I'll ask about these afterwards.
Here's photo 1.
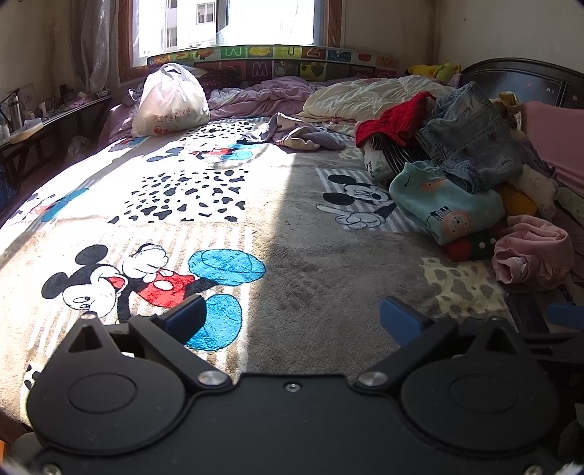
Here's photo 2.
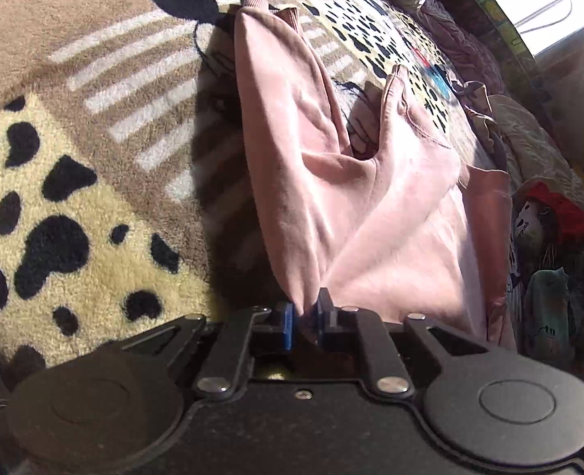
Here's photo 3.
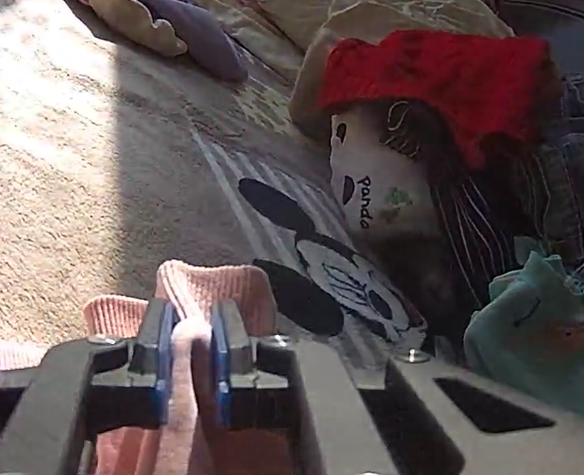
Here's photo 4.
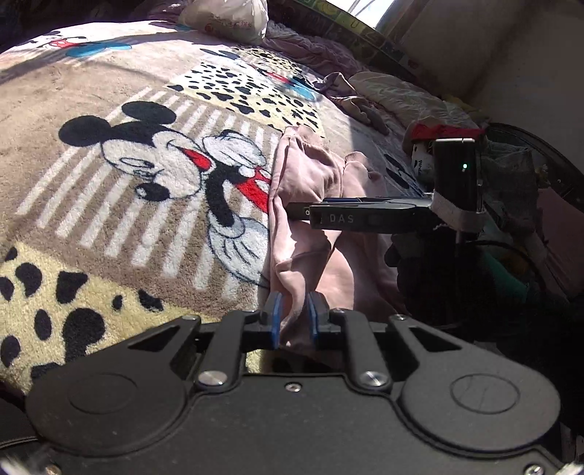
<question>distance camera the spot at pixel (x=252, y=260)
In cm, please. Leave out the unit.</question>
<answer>22.5</answer>
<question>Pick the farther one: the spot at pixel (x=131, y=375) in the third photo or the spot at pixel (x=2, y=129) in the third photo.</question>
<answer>spot at pixel (x=2, y=129) in the third photo</answer>
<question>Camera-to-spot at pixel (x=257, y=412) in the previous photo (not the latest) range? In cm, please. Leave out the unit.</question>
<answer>10.0</answer>
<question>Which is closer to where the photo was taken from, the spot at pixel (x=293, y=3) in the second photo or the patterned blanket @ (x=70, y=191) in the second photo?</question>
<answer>patterned blanket @ (x=70, y=191) in the second photo</answer>
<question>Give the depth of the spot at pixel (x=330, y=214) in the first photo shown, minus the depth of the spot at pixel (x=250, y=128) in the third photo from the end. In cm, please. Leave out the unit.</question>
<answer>37.6</answer>
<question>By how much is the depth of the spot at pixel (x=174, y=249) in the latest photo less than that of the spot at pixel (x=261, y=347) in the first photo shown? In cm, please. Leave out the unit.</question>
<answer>9.8</answer>
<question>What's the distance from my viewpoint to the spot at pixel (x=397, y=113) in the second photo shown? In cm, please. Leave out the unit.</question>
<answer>28.1</answer>
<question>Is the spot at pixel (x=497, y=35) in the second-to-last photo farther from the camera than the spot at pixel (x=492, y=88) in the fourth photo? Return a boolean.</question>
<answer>false</answer>
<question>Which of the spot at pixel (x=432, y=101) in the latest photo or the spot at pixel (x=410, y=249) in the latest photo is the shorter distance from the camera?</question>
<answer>spot at pixel (x=410, y=249) in the latest photo</answer>
